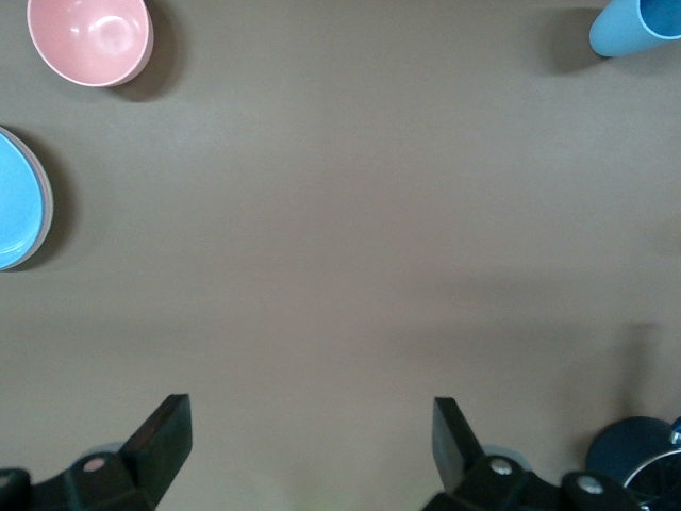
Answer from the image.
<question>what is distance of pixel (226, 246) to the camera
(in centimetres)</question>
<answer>Approximately 56.4 centimetres.</answer>
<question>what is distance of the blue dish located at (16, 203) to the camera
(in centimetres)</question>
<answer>Approximately 54.7 centimetres.</answer>
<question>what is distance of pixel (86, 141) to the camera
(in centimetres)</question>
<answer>Approximately 54.0 centimetres.</answer>
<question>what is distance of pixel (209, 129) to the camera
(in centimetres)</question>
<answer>Approximately 53.6 centimetres.</answer>
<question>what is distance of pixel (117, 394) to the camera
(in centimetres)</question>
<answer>Approximately 60.7 centimetres.</answer>
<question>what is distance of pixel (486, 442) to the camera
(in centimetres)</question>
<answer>Approximately 61.8 centimetres.</answer>
